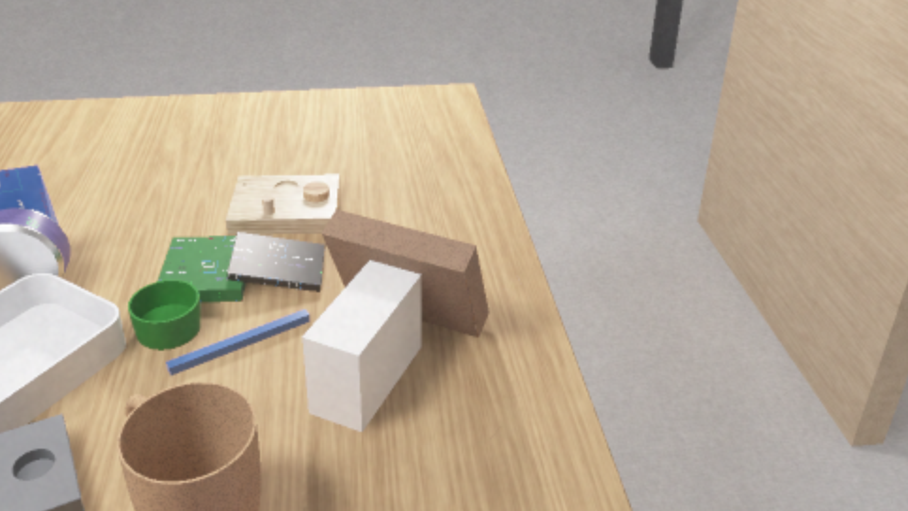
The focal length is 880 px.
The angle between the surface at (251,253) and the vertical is 79°.
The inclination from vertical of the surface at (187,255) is 90°.
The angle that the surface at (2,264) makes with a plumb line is 0°.
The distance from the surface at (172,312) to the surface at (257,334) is 0.087 meters.
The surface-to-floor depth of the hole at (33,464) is 0.010 meters.
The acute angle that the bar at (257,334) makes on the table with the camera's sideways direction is 35°.
